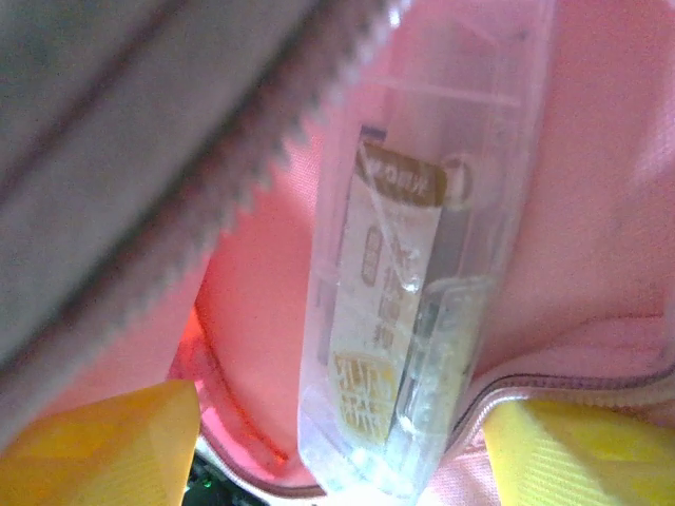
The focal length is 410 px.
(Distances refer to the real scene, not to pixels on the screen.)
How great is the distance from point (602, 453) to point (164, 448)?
7.2 centimetres

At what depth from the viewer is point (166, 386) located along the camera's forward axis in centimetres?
8.6

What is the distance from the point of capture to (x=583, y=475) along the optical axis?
0.057m

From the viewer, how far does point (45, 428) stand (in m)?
0.070

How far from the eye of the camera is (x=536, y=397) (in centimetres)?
8.1

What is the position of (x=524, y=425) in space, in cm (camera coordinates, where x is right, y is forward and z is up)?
(3.4, 7.2, -3.1)

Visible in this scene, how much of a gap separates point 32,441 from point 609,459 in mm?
90

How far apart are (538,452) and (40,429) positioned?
0.274 feet

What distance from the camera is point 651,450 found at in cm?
6.3

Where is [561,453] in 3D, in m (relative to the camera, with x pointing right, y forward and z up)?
(0.036, 0.064, -0.032)

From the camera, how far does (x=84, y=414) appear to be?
0.074 metres

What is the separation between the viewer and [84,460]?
0.201 ft

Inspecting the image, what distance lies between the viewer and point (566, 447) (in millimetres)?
65

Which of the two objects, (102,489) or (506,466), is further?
(506,466)

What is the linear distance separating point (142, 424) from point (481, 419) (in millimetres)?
68

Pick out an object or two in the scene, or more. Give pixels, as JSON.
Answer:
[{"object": "clear plastic box", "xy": [410, 285]}]
